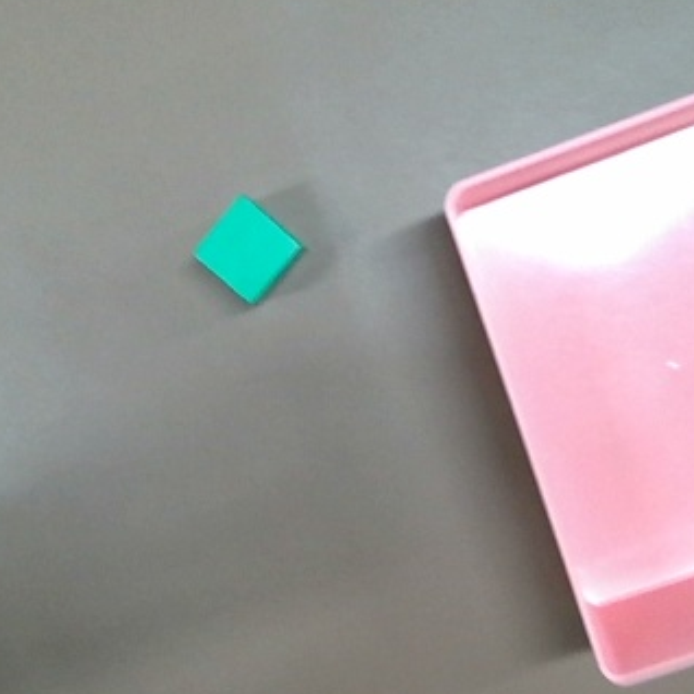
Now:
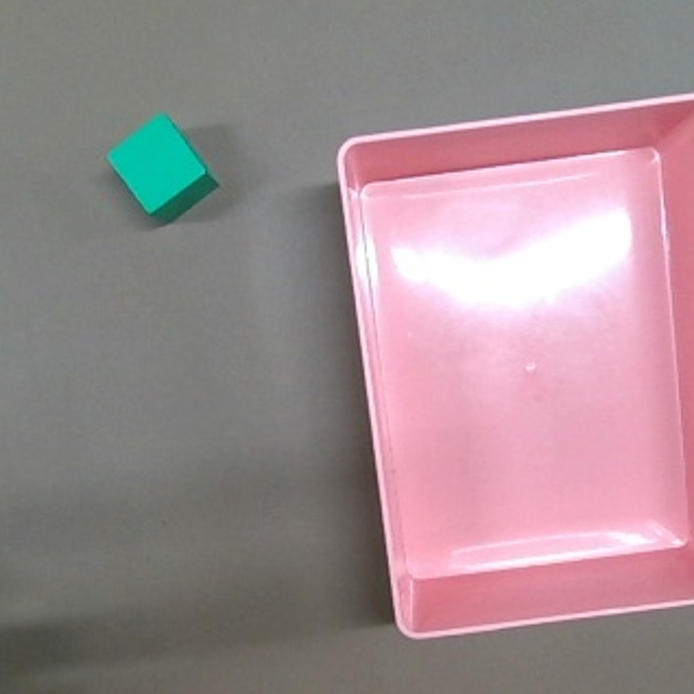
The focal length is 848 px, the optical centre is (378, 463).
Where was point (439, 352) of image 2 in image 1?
[576, 370]
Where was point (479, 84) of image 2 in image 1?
[563, 75]
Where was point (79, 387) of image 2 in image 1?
[212, 486]
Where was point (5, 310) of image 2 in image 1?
[120, 426]
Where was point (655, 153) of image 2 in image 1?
out of view
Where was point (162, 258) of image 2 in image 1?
[267, 337]
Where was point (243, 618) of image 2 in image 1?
[425, 679]
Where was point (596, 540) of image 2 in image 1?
out of view
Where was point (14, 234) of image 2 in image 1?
[112, 347]
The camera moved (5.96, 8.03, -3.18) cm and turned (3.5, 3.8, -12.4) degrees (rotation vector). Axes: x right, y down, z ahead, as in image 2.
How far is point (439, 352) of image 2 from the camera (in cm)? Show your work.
Match in image 1: (576, 370)
Lens distortion: small
With the camera's turn undone = (576, 370) rotated by (-3.5, -3.8, 12.4) degrees = (527, 461)
Disparity in y = 461 - 352 = 109 px
Pixels from centre = 461 - 463 = -2 px
Depth = (focal length * move down - pixels from centre * move ahead) / disparity = (848 * 8.03 - (-2) * (-3.18)) / 109 = (6809.44 - 6.36) / 109 = 6803.08 / 109 = 62.4 cm
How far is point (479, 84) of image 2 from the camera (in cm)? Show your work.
Match in image 1: (563, 75)
Lens distortion: small
With the camera's turn undone = (563, 75) rotated by (-3.5, -3.8, 12.4) degrees = (572, 181)
Disparity in y = 181 - 84 = 97 px
Pixels from centre = 181 - 463 = -282 px
Depth = (focal length * move down - pixels from centre * move ahead) / disparity = (848 * 8.03 - (-282) * (-3.18)) / 97 = (6809.44 - 896.76) / 97 = 5912.68 / 97 = 61.0 cm
